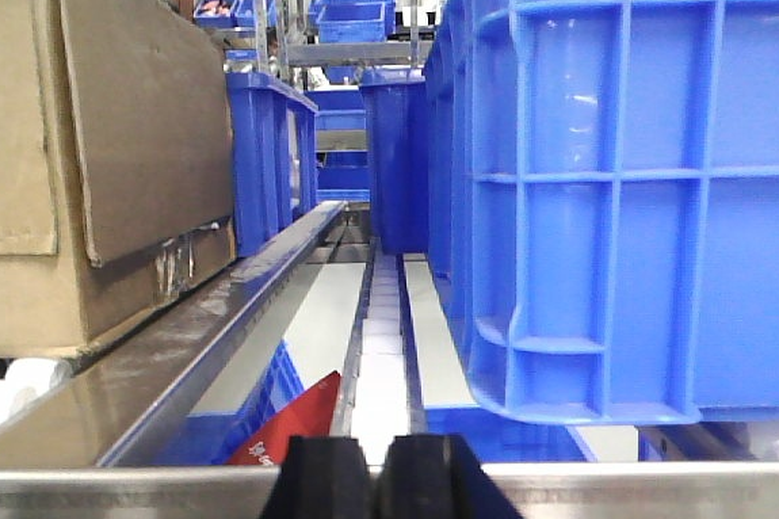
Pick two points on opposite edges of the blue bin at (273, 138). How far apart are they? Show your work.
Actual span ≈ 16.0 cm
Edge pixels: (270, 76), (279, 229)
Apparent span = √((279 − 270)² + (229 − 76)²) = 153 px
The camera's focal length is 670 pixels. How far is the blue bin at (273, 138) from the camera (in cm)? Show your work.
Depth = focal length × actual span / apparent span = 670 × 16.0 / 153 = 70.1 cm
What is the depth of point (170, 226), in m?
0.46
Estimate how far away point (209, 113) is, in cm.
56.7
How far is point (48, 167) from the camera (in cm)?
30.7
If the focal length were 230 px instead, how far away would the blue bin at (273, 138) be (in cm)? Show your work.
Depth = focal length × actual span / apparent span = 230 × 16.0 / 153 = 24.1 cm
